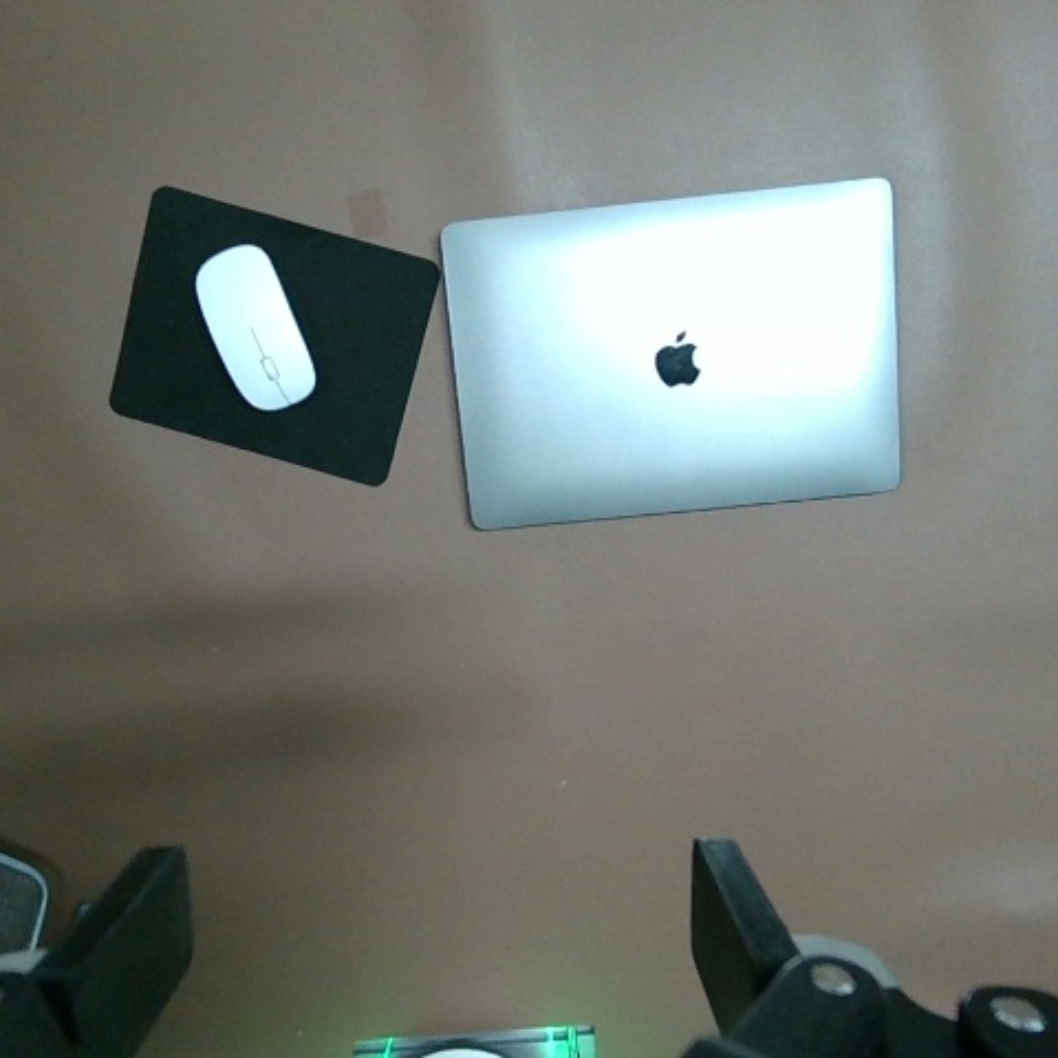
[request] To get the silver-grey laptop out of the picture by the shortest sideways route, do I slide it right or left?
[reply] Right
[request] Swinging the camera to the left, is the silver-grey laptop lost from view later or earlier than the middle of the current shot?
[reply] Earlier
